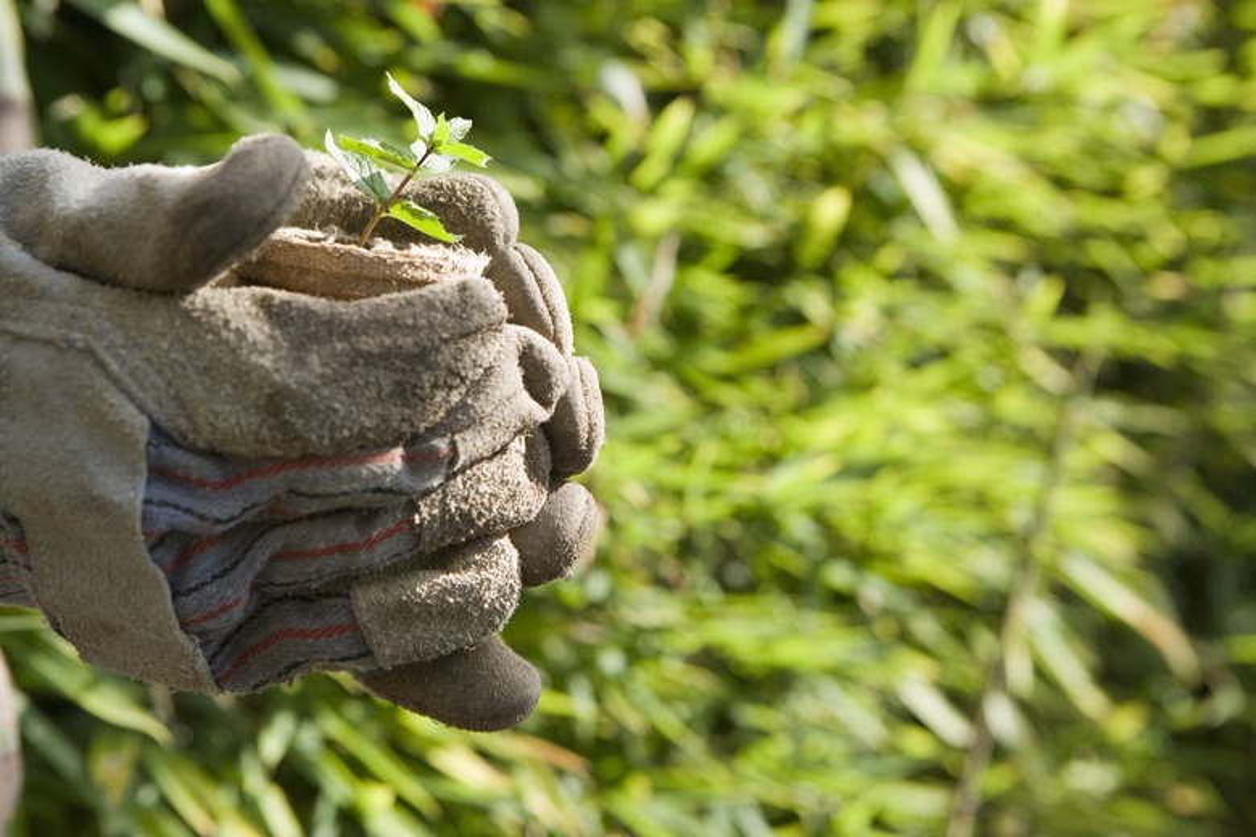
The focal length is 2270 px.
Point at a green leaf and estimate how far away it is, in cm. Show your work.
Position in the image: (379, 152)
Opposite edges: (337, 139), (417, 163)
Apparent size = sqrt((417 - 337)**2 + (163 - 139)**2) = 84 px
Physical size ~ 2.3 cm
Depth = focal length * physical size / apparent size = 2270 * 2.3 / 84 = 62.2 cm
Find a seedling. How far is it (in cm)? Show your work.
Position in the image: (406, 163)
Opposite edges: (363, 190), (471, 124)
Apparent size = sqrt((471 - 363)**2 + (190 - 124)**2) = 127 px
Physical size ~ 3.5 cm
Depth = focal length * physical size / apparent size = 2270 * 3.5 / 127 = 62.6 cm
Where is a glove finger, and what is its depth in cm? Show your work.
Position in the image: (466, 219)
Opposite edges: (308, 158), (562, 293)
Apparent size = sqrt((562 - 308)**2 + (293 - 158)**2) = 288 px
Physical size ~ 8.2 cm
Depth = focal length * physical size / apparent size = 2270 * 8.2 / 288 = 64.6 cm
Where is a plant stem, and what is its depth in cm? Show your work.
Position in the image: (393, 198)
Opposite edges: (358, 245), (430, 147)
Apparent size = sqrt((430 - 358)**2 + (245 - 147)**2) = 122 px
Physical size ~ 3.3 cm
Depth = focal length * physical size / apparent size = 2270 * 3.3 / 122 = 61.4 cm
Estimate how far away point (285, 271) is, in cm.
61.4
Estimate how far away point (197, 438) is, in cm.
58.3
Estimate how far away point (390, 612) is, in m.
0.610
